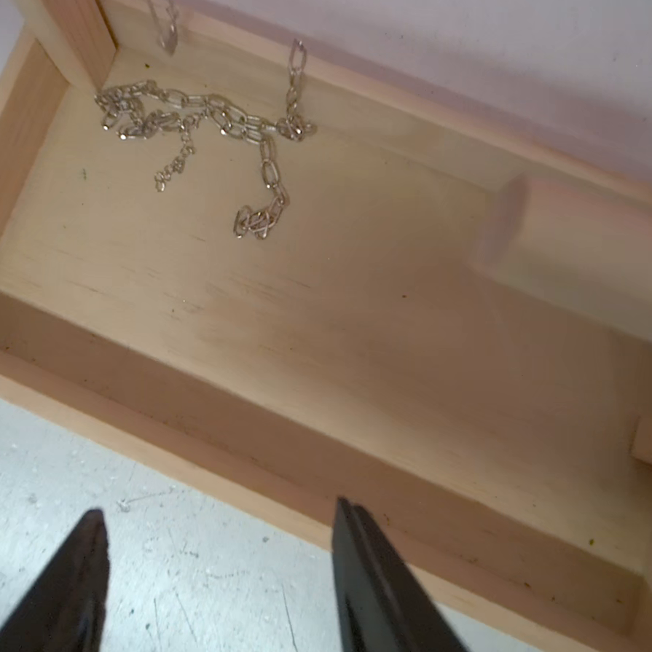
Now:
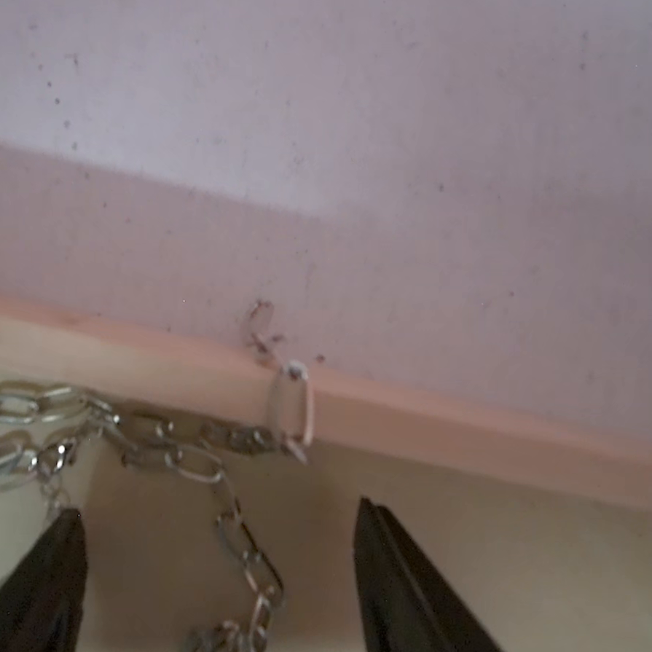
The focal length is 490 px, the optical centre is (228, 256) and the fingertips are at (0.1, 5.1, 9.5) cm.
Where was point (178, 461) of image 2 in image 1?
[247, 133]
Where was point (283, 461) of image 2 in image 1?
[296, 142]
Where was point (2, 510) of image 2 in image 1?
[160, 143]
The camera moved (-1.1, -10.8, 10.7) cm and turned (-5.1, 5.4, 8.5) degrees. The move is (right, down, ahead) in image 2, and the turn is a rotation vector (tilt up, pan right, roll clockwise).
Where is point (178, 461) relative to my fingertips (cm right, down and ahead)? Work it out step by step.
Same point in image 1: (247, 133)
Lens distortion: small, but non-square pixels can throw off triangulation
Depth ≈ 10.4 cm
Right of the camera ≈ -1.1 cm
Down from the camera ≈ 4.1 cm
From the fingertips = (right, down, depth) − fingertips = (-1.1, 4.1, 10.4) − (0.1, 5.1, 9.5) = (-1.2, -1.0, 0.9) cm
Is that point where the fingertips would close? maybe
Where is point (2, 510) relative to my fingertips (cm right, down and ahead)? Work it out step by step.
Same point in image 1: (160, 143)
Lens distortion: small, but non-square pixels can throw off triangulation
Depth ≈ 10.1 cm
Right of the camera ≈ -4.7 cm
Down from the camera ≈ 4.9 cm
From the fingertips = (right, down, depth) − fingertips = (-4.7, 4.9, 10.1) − (0.1, 5.1, 9.5) = (-4.8, -0.2, 0.6) cm
Is that point where the fingertips would close? maybe
